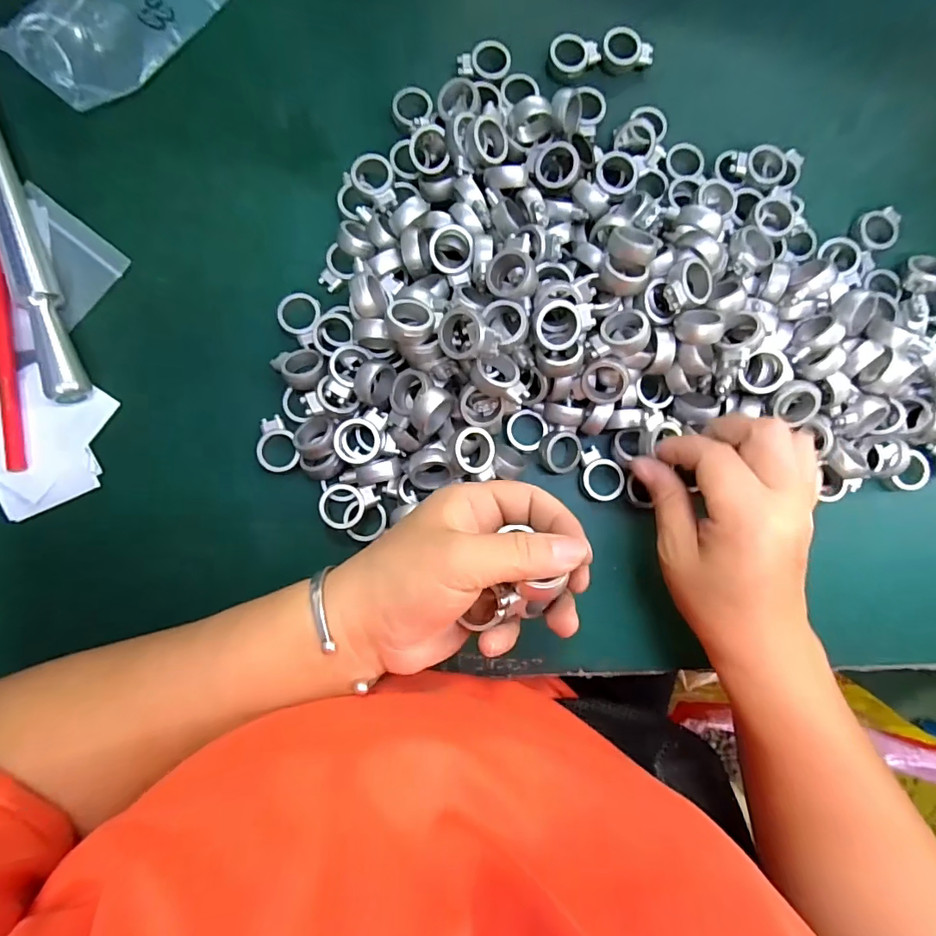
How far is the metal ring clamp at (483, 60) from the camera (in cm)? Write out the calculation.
Endpoints: (456, 60), (511, 60)
Real size ≈ 3.6 cm
Apparent size = 511 − 456 = 55 px
Focal length ≈ 500 px
Distance from the camera = focal length × real size / apparent size = 500 × 3.6 / 55 = 32.7 cm
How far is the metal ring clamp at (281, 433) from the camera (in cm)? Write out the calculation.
Endpoints: (278, 414), (278, 474)
Real size ≈ 3.5 cm
Apparent size = 474 − 414 = 60 px
Distance from the camera = focal length × real size / apparent size = 500 × 3.5 / 60 = 29.2 cm
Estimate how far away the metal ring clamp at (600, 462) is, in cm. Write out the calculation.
Endpoints: (594, 445), (594, 501)
Real size ≈ 3.4 cm
Apparent size = 501 − 445 = 56 px
Distance from the camera = focal length × real size / apparent size = 500 × 3.4 / 56 = 30.4 cm
